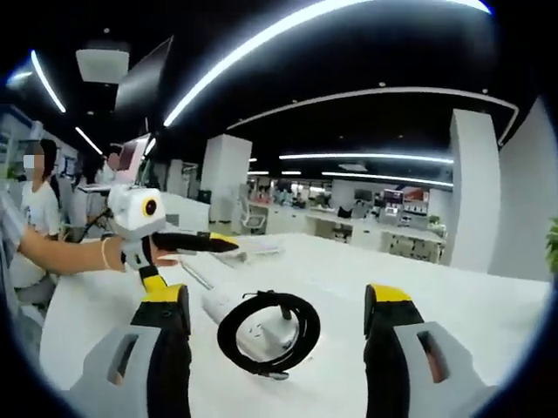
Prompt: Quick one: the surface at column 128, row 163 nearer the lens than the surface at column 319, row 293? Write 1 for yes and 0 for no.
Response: 0

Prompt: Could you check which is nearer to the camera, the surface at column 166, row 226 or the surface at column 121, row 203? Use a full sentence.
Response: Checking the surface at column 166, row 226 against the surface at column 121, row 203, the one with less depth is the surface at column 121, row 203.

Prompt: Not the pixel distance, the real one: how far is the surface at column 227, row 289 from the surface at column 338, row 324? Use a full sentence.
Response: Between the surface at column 227, row 289 and the surface at column 338, row 324, the distance is 21.3 centimeters.

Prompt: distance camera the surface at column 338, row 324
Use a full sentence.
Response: The depth of the surface at column 338, row 324 is 26.8 centimeters.

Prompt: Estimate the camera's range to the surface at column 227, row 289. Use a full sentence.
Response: In this image, the depth of the surface at column 227, row 289 is roughly 31.2 centimeters.

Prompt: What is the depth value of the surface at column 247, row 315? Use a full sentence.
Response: Measured from the camera, the surface at column 247, row 315 is 13.3 centimeters away.

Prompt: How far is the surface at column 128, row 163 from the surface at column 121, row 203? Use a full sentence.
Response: Going straight from the surface at column 128, row 163 to the surface at column 121, row 203 covers 73.7 centimeters.

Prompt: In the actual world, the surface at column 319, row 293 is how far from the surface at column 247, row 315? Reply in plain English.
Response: Straight-line distance, the surface at column 319, row 293 to the surface at column 247, row 315: 30.5 centimeters.

